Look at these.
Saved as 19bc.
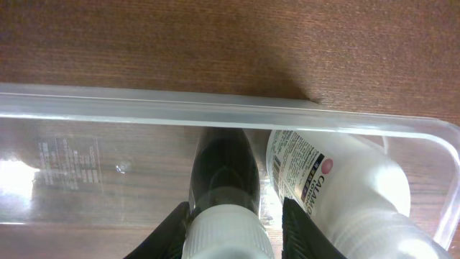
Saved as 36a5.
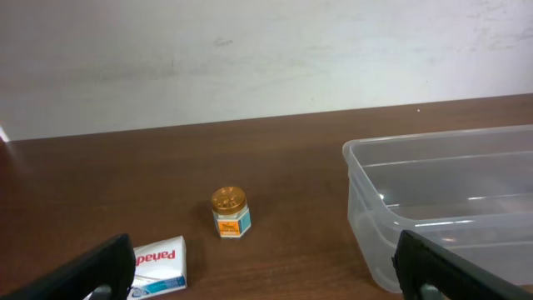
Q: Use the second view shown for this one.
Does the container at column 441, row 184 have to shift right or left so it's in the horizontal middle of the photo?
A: Left.
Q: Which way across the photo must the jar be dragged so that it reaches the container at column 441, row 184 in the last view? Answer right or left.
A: Right.
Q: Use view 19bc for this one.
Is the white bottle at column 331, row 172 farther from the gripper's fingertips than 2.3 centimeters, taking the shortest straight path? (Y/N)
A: Y.
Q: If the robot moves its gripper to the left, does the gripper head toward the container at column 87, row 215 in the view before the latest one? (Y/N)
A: Y.
